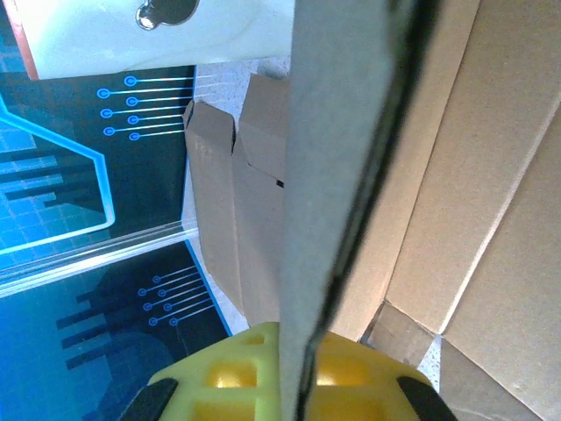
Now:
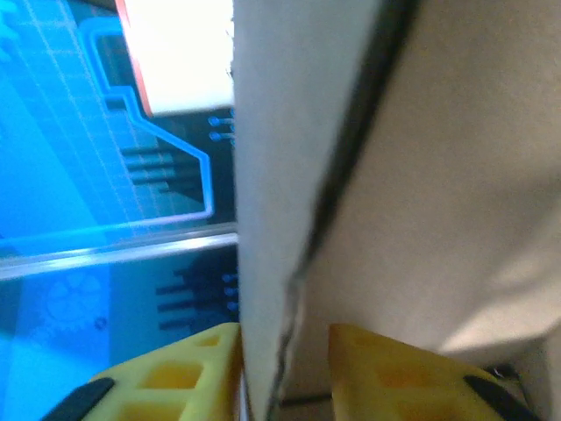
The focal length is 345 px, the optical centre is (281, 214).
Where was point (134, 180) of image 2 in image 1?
[9, 193]
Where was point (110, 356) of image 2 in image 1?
[0, 420]
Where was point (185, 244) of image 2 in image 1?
[85, 264]
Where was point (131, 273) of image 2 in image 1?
[19, 310]
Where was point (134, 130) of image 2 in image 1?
[1, 129]
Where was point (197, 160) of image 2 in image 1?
[91, 161]
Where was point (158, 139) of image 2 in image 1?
[35, 139]
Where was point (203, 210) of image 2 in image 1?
[105, 221]
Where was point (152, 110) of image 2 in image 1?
[40, 72]
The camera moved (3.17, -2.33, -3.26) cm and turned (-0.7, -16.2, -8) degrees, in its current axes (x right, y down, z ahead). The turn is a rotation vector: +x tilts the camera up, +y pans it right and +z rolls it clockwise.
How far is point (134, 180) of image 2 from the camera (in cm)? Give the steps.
In image 1: (9, 193)
Lens distortion: small
Corrected for the turn = (9, 193) rotated by (0.7, 16.2, 8) degrees = (145, 166)
Parallax in y = 166 − 180 = -14 px
Pixels from centre = 166 − 214 = -48 px
Depth = (focal length × move down − pixels from centre × move ahead) ÷ parallax = (345 × (-2.33) − (-48) × (-3.26)) ÷ (-14) = (-803.85 − 156.48) ÷ (-14) = -960.33 ÷ (-14) = 68.6 cm
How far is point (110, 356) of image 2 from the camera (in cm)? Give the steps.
In image 1: (0, 420)
Lens distortion: small
Corrected for the turn = (0, 420) rotated by (0.7, 16.2, 8) degrees = (116, 353)
Parallax in x = 116 − 110 = 6 px, too small to triangulate
Depth ≈ 73.8 cm
